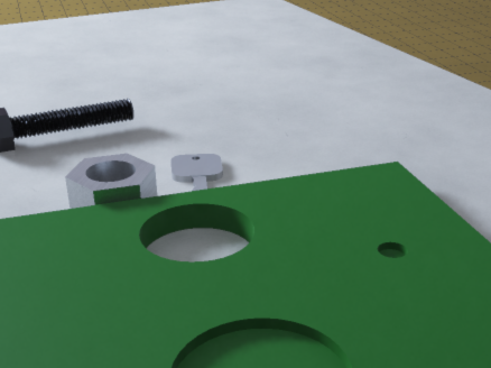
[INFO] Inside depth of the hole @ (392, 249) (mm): 3
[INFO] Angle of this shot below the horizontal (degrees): 27
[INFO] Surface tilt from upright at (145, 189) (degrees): 0
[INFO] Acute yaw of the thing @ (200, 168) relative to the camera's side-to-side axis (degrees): 84
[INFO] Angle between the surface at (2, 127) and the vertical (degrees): 30
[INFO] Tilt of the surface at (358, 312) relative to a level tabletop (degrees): 0
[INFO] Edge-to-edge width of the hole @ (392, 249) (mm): 11
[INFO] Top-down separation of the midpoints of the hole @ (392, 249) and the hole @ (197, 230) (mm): 73
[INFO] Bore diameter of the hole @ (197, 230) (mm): 43
